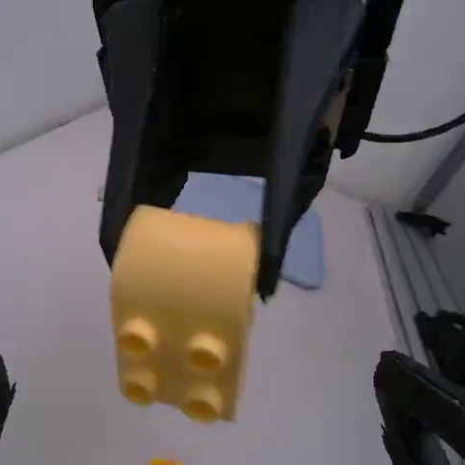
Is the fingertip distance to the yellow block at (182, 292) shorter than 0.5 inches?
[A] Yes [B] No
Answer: B
